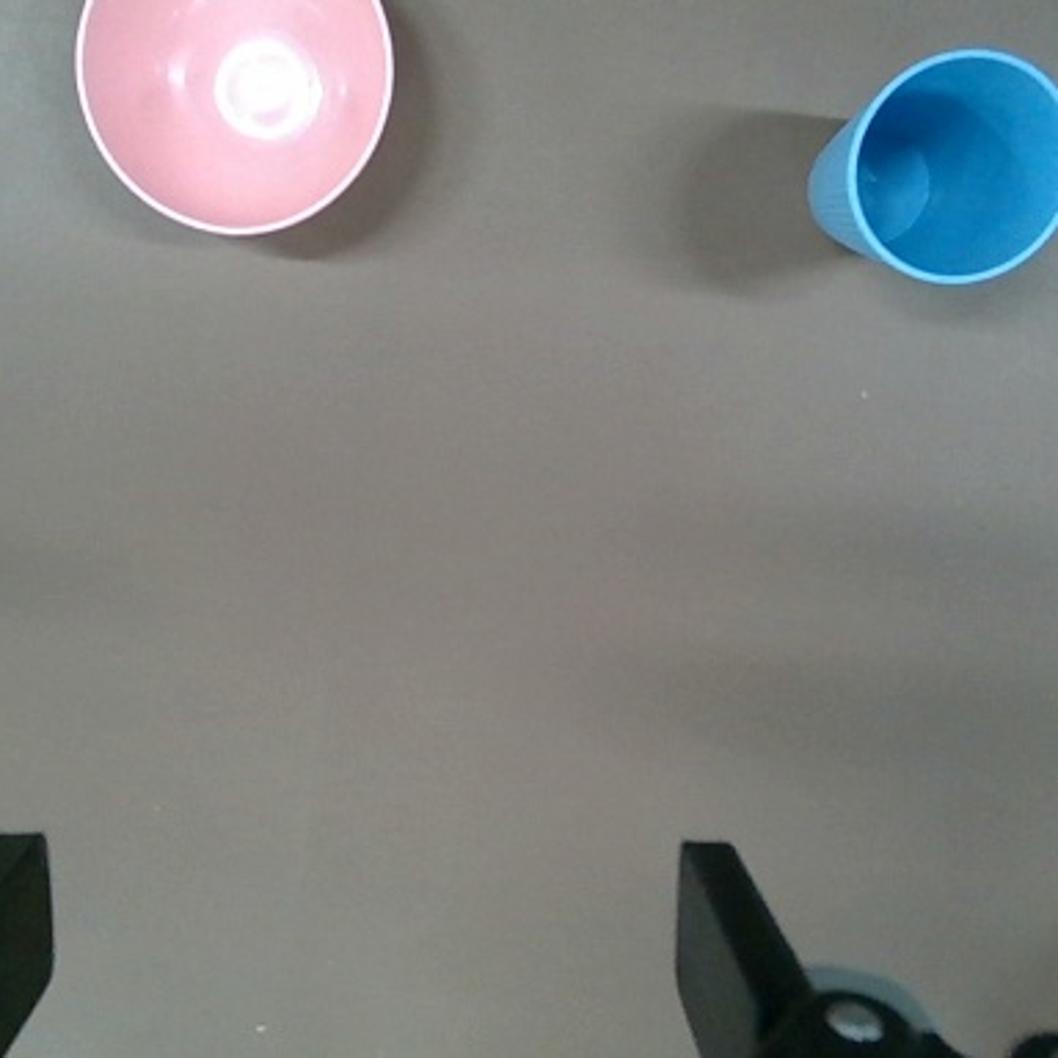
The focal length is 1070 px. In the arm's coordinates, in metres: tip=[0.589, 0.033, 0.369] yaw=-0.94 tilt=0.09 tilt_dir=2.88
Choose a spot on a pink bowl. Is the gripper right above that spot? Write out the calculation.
Pink bowl: at (235, 64)
Spot straight below the gripper: (468, 467)
Gap right in the image ≈ -0.106 m
Gap up in the image ≈ 0.192 m
Image right, in the arm's axes = (cos(yaw), sin(yaw)) = (cos(-0.94), sin(-0.94)) = (0.590, -0.808)
Image up, in the arm's axes = (-sin(yaw), cos(yaw)) = (0.808, 0.590)
Move = gap right * image right + gap up * image up = -0.106 * (0.590, -0.808) + 0.192 * (0.808, 0.590) = (0.093, 0.199) m
Goal = tip + move = (0.589, 0.033) + (0.093, 0.199) = (0.682, 0.232) m
Distance to move = sqrt(0.093^2 + 0.199^2) = 0.220 m
Lined up (within 0.02 m)? 0.220 >= 0.02, so no
